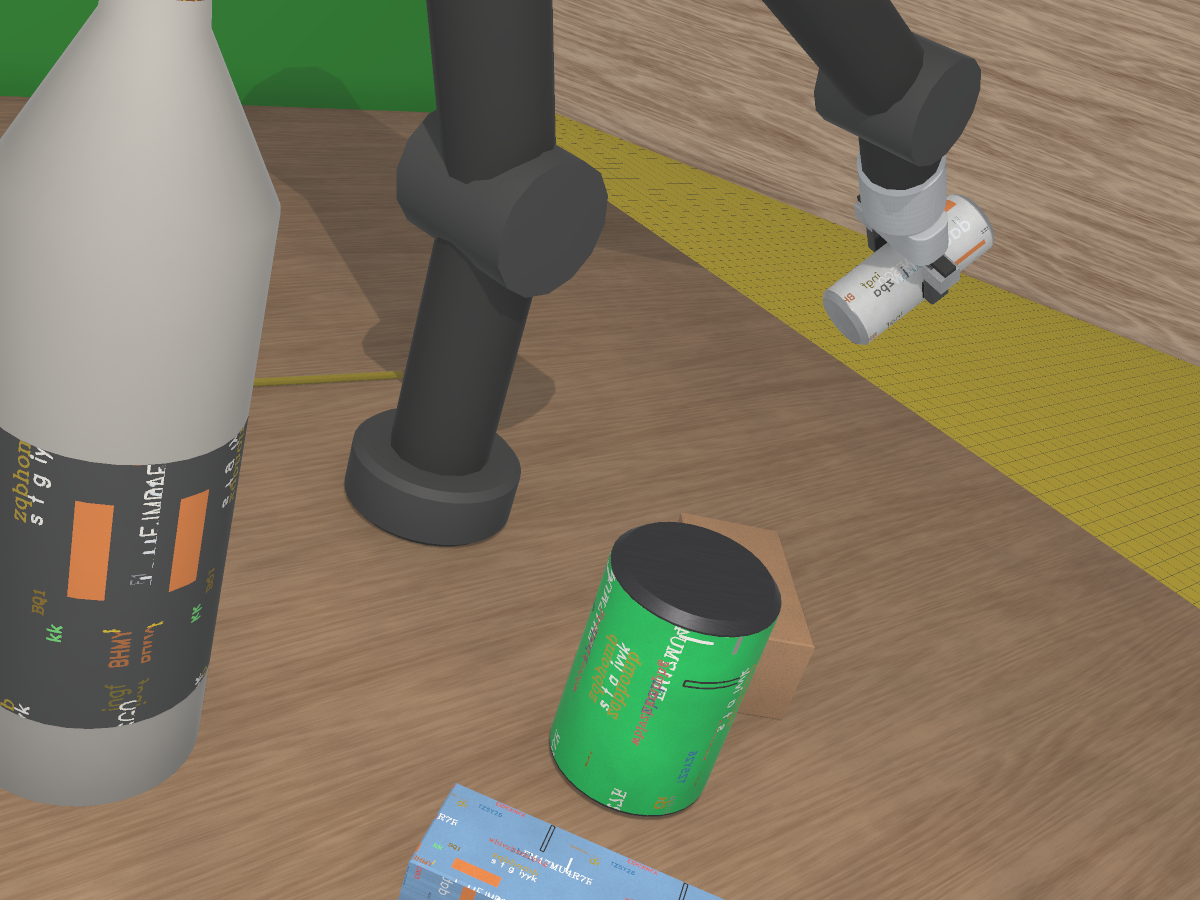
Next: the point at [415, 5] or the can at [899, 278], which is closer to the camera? The can at [899, 278].
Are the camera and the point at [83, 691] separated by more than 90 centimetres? No.
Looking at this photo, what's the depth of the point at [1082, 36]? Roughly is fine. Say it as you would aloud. Three hundred eighteen centimetres.
